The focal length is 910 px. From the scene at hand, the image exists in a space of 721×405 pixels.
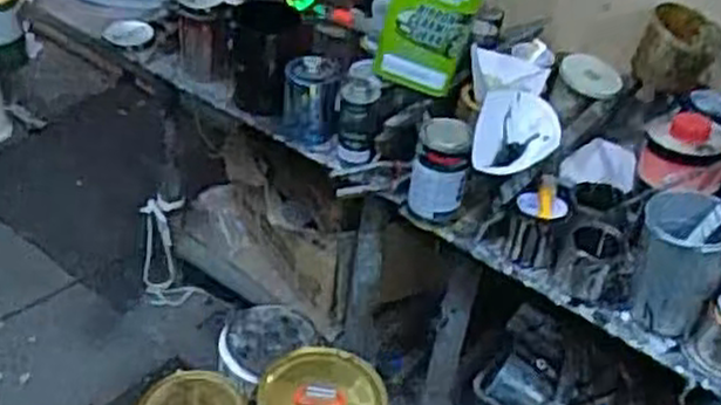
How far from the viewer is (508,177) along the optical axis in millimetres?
1141

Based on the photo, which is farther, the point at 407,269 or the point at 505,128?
the point at 407,269

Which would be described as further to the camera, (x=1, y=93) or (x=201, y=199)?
(x=1, y=93)

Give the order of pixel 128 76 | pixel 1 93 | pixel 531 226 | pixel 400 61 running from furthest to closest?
pixel 128 76
pixel 1 93
pixel 400 61
pixel 531 226

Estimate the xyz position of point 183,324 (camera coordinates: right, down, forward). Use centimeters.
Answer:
(-33.9, 23.4, 172.8)

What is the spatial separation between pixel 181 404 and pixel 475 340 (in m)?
0.488

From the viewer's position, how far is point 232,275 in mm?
1664

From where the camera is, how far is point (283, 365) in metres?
1.232

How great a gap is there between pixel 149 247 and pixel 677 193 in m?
1.008

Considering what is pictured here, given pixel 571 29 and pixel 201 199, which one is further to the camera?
pixel 201 199

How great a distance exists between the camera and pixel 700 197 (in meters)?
1.073

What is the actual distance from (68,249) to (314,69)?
81.6cm

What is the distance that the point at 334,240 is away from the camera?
57.55 inches

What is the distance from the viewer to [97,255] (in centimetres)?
178.4

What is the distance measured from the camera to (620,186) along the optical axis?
4.039 feet

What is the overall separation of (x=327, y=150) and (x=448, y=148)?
0.681 feet

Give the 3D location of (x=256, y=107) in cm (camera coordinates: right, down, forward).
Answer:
(-15.7, -14.4, 136.5)

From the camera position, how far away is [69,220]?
1896mm

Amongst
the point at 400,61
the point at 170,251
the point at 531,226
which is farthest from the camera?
the point at 170,251

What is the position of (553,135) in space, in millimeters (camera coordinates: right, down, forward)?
(242, -84, 1139)

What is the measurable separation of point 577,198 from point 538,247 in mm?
112

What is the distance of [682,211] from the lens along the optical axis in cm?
107.9

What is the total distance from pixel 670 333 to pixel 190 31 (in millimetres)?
790
